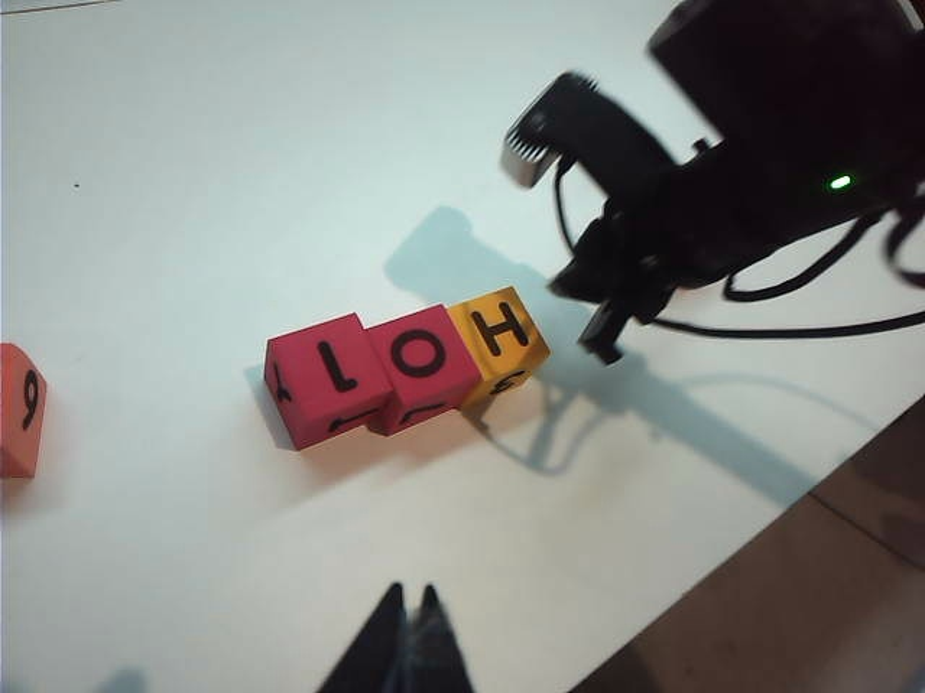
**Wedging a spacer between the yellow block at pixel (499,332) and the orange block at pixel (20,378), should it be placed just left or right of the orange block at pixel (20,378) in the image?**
right

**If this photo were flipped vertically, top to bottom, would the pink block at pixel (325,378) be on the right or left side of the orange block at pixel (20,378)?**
right

